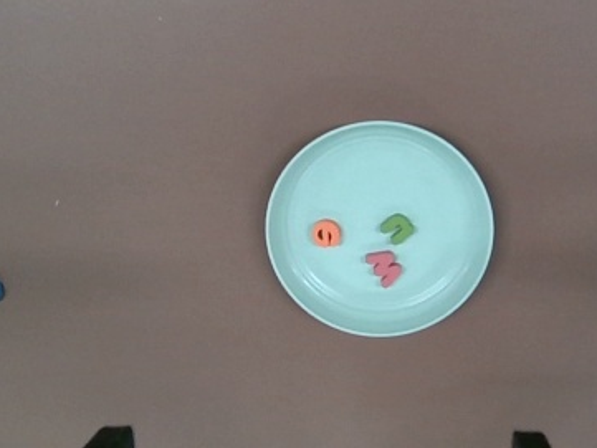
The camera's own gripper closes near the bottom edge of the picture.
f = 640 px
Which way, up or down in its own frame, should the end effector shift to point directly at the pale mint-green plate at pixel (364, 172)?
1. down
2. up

2

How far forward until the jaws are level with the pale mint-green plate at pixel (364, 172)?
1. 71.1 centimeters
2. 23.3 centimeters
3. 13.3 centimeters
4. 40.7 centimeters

4

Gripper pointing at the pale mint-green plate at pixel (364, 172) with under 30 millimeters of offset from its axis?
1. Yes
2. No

2

